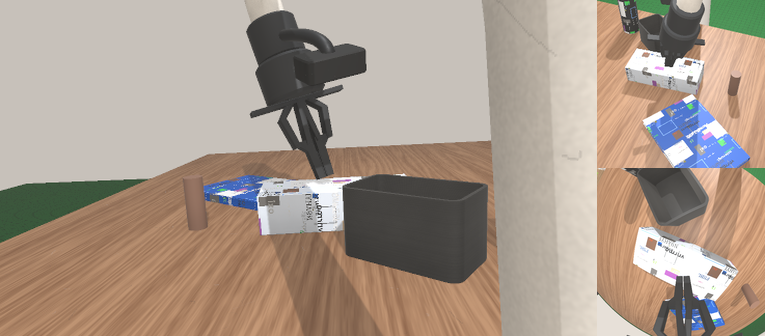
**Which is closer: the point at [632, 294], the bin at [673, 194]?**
bin at [673, 194]

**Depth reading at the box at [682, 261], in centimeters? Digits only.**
13.7

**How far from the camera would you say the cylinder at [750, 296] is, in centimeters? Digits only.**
12.8

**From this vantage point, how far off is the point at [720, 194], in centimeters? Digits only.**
13.2

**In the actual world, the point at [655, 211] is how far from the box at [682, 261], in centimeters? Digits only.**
8.5

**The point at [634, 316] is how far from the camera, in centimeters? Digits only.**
35.6

